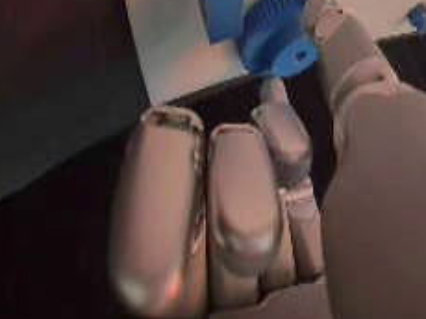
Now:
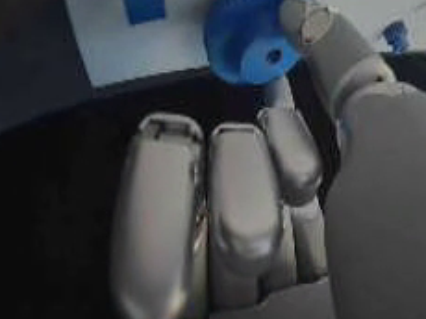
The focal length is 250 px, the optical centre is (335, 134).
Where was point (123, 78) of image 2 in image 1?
[179, 93]
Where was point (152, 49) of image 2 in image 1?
[207, 62]
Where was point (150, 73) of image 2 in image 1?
[204, 84]
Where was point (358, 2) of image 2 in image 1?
out of view
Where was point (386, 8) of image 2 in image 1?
out of view
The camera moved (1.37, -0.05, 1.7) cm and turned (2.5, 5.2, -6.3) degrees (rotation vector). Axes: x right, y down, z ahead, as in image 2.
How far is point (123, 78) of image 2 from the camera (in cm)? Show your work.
In image 1: (179, 93)
Lens distortion: too large to triangulate
Estimated depth ≈ 10.6 cm
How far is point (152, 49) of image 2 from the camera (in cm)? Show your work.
In image 1: (207, 62)
Lens distortion: too large to triangulate
Estimated depth ≈ 10.4 cm
